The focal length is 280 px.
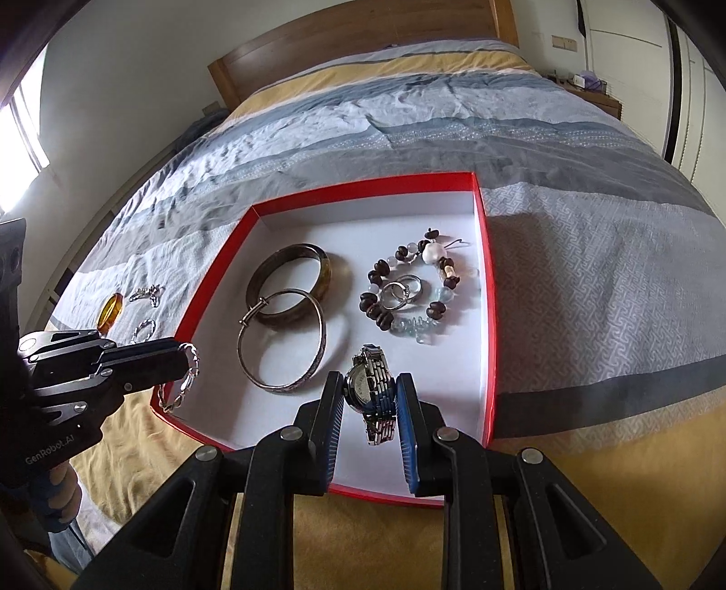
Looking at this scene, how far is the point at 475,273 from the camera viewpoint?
0.552 feet

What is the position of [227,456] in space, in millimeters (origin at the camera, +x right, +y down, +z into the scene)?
(-43, 45, 68)

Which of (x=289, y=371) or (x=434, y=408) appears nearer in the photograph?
(x=434, y=408)

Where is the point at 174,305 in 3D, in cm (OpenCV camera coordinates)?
(-21.4, -0.4, 25.4)

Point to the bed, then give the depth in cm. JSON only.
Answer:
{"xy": [590, 272], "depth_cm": 14.3}

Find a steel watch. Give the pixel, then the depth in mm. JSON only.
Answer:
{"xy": [370, 386], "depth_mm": 112}

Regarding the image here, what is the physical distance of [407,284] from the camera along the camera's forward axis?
0.180 m

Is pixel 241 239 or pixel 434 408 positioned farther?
pixel 241 239

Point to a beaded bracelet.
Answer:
(409, 291)

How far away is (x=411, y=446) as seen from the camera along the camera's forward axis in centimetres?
7.4

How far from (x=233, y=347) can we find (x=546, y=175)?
31.9cm

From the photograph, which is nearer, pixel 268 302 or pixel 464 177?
pixel 464 177

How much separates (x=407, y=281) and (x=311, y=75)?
134.8 cm

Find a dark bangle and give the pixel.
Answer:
(291, 286)

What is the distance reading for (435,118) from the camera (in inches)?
14.91

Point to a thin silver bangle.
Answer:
(282, 350)

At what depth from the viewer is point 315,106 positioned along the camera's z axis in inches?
27.19

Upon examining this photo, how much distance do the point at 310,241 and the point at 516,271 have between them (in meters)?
0.168

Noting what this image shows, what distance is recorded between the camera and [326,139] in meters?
0.433

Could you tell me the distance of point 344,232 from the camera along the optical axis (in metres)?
0.228

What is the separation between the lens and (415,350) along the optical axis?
156 mm

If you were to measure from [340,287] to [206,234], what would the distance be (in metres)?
0.244
